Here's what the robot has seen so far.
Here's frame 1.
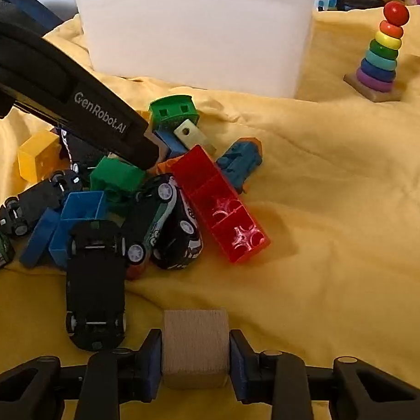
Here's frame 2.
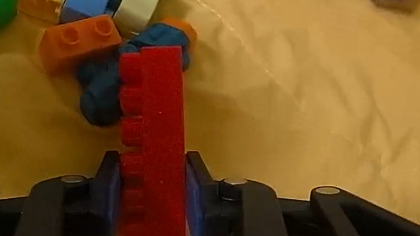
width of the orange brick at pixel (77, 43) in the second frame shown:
17 mm
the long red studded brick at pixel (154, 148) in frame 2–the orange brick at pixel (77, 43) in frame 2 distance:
64 mm
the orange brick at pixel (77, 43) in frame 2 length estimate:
35 mm
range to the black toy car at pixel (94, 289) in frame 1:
158 mm
